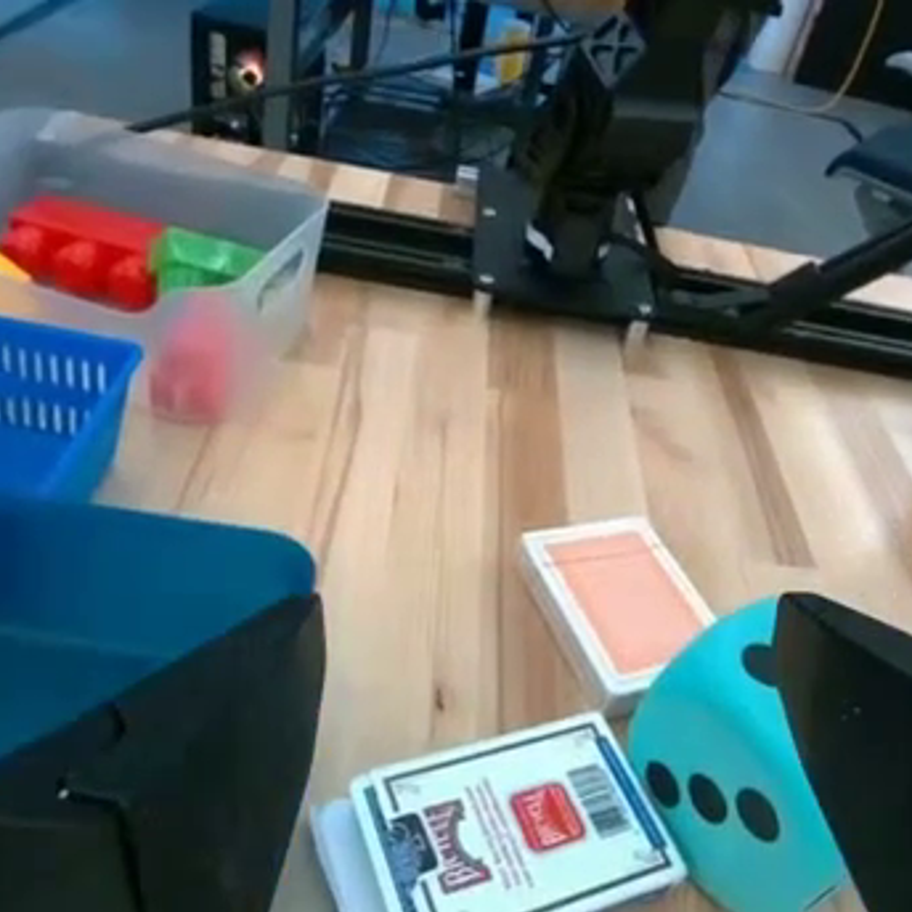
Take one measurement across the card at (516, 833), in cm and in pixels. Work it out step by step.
True size ~ 9.6 cm
Opposite edges: (376, 879), (641, 793)
Size in pixels = sqrt((641 - 376)**2 + (879 - 793)**2) = 279 px
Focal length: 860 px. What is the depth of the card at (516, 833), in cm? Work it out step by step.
Distance from the camera = focal length * true size / size in pixels = 860 * 9.6 / 279 = 29.6 cm
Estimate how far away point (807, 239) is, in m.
2.728
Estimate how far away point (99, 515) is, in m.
0.290
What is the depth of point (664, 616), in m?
0.369
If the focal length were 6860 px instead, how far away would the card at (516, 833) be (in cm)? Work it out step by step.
Distance from the camera = focal length * true size / size in pixels = 6860 * 9.6 / 279 = 236.0 cm
